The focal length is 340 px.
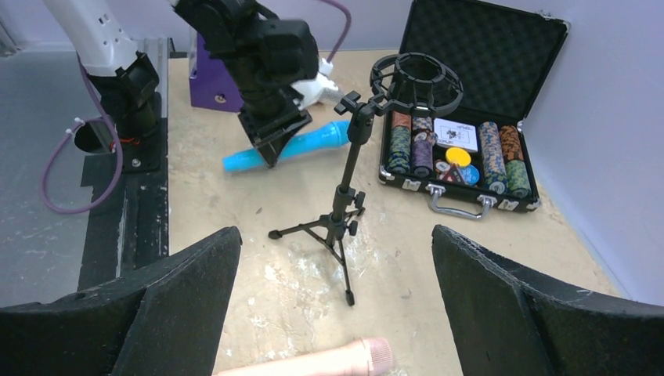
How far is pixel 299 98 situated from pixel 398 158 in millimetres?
221

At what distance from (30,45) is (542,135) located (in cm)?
109.0

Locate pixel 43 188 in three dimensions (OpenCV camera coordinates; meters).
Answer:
(-0.461, -0.007, 0.525)

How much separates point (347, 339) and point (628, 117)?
0.58 metres

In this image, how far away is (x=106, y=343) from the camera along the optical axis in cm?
6.4

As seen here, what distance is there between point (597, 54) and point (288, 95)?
54.6 cm

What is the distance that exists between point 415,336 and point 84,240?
498 millimetres

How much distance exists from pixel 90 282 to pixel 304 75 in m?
0.40

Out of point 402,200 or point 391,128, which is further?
point 391,128

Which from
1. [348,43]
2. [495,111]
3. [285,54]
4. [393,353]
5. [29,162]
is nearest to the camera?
[285,54]

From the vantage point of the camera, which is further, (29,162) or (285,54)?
(29,162)

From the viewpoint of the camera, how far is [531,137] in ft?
2.43

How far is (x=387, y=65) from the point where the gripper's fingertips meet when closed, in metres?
0.28

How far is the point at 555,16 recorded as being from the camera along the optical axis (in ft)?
2.14

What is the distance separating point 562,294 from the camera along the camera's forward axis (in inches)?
2.92

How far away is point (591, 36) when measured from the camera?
596mm

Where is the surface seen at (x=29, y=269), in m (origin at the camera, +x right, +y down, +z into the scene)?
(-0.419, 0.105, 0.456)

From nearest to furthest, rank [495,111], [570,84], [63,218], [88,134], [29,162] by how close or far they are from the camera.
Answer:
[63,218] < [29,162] < [88,134] < [570,84] < [495,111]

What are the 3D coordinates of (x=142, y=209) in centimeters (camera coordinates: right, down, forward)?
(-31.0, 2.7, 53.5)

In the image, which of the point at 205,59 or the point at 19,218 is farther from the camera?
the point at 205,59

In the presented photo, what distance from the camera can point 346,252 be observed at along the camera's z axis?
54.5 centimetres

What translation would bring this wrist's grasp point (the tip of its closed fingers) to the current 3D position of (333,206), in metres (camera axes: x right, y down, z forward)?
(-0.004, -0.009, 0.285)

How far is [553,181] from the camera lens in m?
0.70

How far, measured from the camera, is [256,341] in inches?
17.79

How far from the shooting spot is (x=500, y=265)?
0.317 ft

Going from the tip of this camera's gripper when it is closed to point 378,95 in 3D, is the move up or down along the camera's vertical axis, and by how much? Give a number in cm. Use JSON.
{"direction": "up", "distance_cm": 11.9}

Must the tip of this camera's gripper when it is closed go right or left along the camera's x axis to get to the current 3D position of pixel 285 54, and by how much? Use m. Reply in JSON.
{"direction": "left", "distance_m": 0.062}
